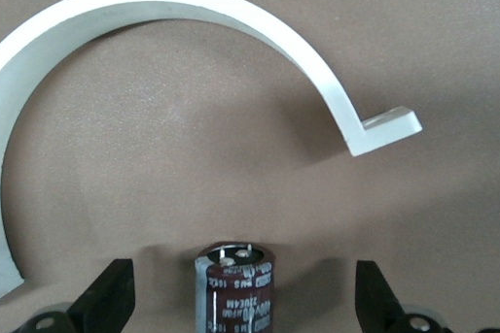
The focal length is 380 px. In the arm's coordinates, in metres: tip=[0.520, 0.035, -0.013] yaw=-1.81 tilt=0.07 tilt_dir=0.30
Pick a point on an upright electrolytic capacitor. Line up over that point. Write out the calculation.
Upright electrolytic capacitor: pixel (236, 306)
Going straight down, the gripper lands at: (245, 281)
Offset right in the picture ≈ 0.000 m
Offset up in the picture ≈ 0.005 m, after correcting for the viewing angle (in raw pixels, the point is below the landing spot)
Picture right, in the arm's axes = (cos(yaw), sin(yaw)) = (cos(-1.81), sin(-1.81)) = (-0.237, -0.972)
Picture up, in the arm's axes = (-sin(yaw), cos(yaw)) = (0.972, -0.237)
Move = offset right * picture right + offset up * picture up = 0.000 * (-0.237, -0.972) + 0.005 * (0.972, -0.237) = (0.005, -0.001) m
Target = tip + move = (0.520, 0.035) + (0.005, -0.001) = (0.525, 0.034) m
Distance to move = sqrt(0.005^2 + (-0.001)^2) = 0.005 m
Lined up before moving (within 0.02 m)? 0.005 < 0.02, so yes
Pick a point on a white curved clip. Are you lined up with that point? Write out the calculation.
White curved clip: pixel (149, 9)
Going straight down, the gripper lands at: (245, 281)
Offset right in the picture ≈ -0.031 m
Offset up in the picture ≈ 0.112 m
Picture right, in the arm's axes = (cos(yaw), sin(yaw)) = (cos(-1.81), sin(-1.81)) = (-0.237, -0.972)
Picture up, in the arm's axes = (-sin(yaw), cos(yaw)) = (0.972, -0.237)
Move = offset right * picture right + offset up * picture up = -0.031 * (-0.237, -0.972) + 0.112 * (0.972, -0.237) = (0.116, 0.004) m
Target = tip + move = (0.520, 0.035) + (0.116, 0.004) = (0.636, 0.039) m
Distance to move = sqrt(0.116^2 + 0.004^2) = 0.116 m
Lined up (within 0.02 m)? 0.116 >= 0.02, so no
